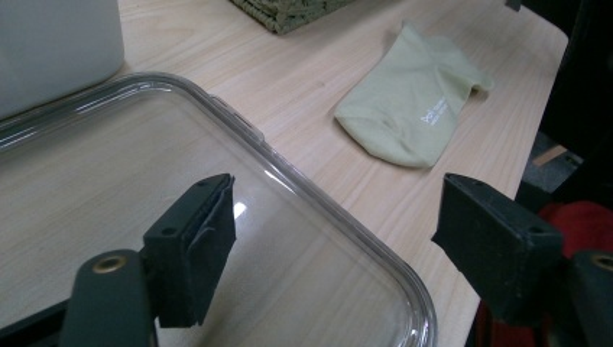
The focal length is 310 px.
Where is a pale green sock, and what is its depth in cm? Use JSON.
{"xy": [415, 109], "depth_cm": 22.6}
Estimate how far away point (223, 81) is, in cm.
19.3
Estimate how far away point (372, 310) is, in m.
0.140
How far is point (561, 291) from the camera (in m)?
0.062
